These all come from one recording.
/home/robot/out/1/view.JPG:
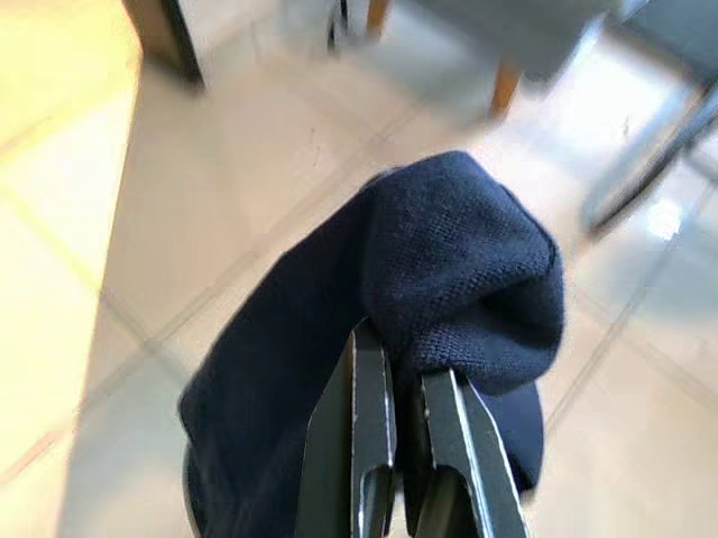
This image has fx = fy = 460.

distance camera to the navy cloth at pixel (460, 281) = 8.7 cm.
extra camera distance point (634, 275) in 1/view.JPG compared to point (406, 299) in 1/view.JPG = 75.8 cm.
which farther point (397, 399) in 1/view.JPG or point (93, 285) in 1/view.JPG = Point (93, 285) in 1/view.JPG.
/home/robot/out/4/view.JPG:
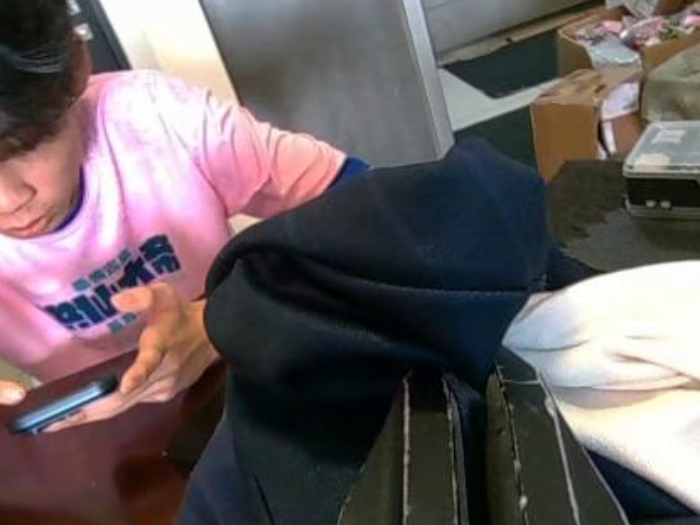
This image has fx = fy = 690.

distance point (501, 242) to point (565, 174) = 60.1 cm.
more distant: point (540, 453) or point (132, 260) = Point (132, 260).
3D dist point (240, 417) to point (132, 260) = 62.1 cm.
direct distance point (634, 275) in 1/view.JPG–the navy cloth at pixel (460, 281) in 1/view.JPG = 89.7 cm.
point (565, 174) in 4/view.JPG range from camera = 65.4 cm.
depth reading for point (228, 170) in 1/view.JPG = 88.0 cm.
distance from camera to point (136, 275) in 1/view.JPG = 83.0 cm.
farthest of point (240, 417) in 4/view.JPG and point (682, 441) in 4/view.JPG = Point (240, 417) in 4/view.JPG.
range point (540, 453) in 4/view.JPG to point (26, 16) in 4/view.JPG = 49.0 cm.
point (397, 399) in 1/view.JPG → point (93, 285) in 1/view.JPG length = 88.7 cm.
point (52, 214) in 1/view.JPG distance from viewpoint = 84.5 cm.
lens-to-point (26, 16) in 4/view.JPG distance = 46.8 cm.
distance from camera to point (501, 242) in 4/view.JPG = 9.0 cm.
